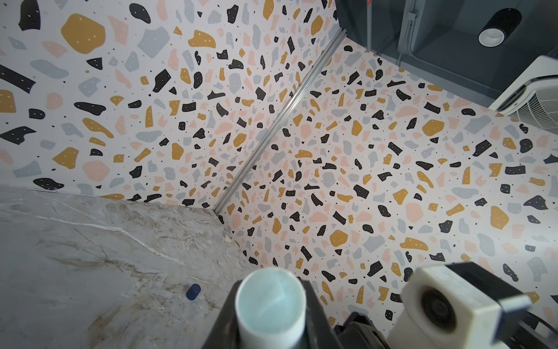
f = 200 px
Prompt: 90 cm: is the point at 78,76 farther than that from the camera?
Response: nope

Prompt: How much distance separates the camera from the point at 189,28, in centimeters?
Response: approximately 47.8 cm

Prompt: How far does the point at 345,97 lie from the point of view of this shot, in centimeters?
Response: approximately 81.3 cm

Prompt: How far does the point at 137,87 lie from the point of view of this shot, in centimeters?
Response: approximately 47.3 cm

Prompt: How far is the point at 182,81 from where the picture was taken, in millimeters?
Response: approximately 534 mm

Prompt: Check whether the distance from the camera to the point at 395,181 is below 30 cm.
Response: nope

